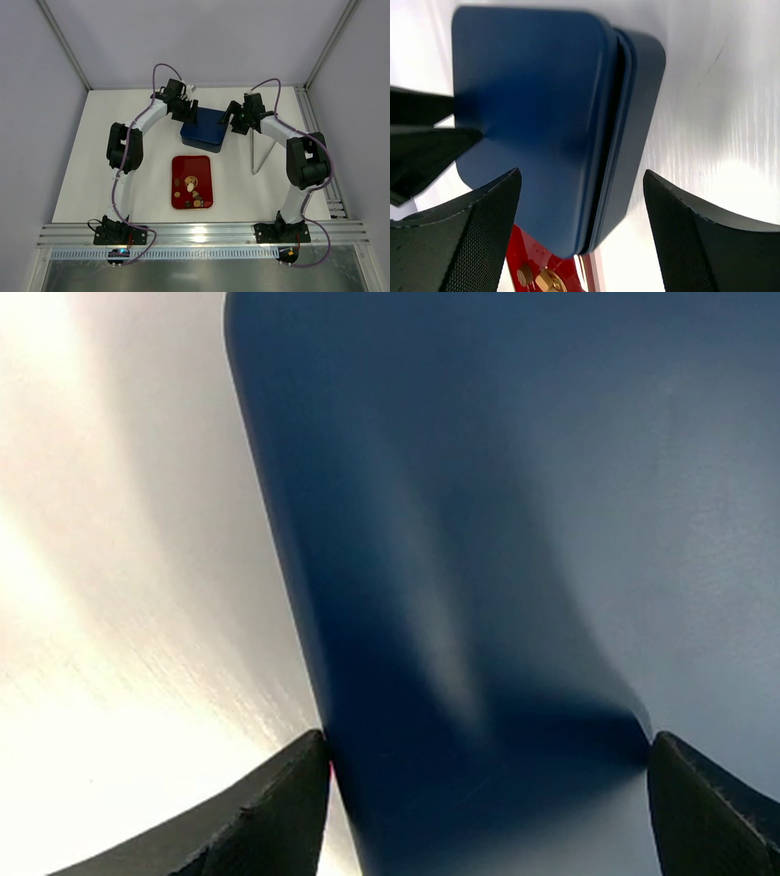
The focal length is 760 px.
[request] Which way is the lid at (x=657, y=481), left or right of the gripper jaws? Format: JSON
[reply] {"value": "right"}
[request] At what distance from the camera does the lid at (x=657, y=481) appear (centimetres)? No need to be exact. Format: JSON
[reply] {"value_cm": 14}
